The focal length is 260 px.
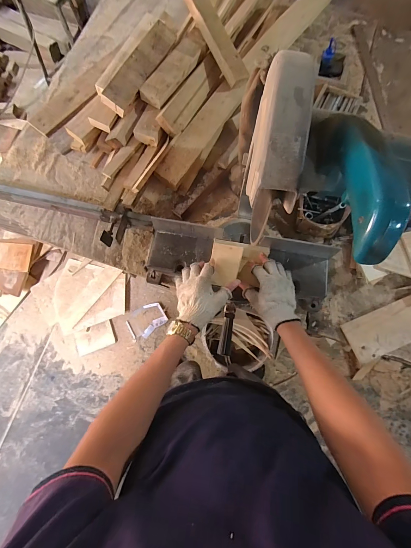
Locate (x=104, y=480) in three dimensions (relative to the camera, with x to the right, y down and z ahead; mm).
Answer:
(-123, 250, 321)

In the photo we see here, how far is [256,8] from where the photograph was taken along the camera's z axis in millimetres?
878

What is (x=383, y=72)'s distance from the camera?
853 millimetres

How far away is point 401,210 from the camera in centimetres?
21.2

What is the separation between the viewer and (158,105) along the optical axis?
25.75 inches

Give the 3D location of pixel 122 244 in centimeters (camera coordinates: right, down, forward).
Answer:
(-22.4, -8.0, 71.3)

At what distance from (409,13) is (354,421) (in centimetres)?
173.9

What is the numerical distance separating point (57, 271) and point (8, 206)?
28.95 inches

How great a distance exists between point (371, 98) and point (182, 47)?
59.2cm

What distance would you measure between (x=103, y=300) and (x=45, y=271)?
35.4cm

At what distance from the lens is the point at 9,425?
124.8 centimetres

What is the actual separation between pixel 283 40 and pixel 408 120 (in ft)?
1.468

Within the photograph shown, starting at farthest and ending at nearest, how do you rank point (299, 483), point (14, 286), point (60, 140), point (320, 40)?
point (14, 286), point (320, 40), point (60, 140), point (299, 483)

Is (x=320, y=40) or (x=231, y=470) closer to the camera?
(x=231, y=470)

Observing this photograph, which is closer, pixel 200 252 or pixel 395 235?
pixel 395 235

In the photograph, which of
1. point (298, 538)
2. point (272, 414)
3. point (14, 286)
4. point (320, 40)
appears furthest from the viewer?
point (14, 286)

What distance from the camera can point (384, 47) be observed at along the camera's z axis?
86.7cm

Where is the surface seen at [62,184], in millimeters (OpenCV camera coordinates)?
(-409, -256, 756)

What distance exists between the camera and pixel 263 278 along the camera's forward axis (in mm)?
572

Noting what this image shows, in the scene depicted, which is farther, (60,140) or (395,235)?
(60,140)

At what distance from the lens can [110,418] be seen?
0.392 meters

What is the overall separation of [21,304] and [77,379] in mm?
486

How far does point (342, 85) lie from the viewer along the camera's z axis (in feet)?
2.503
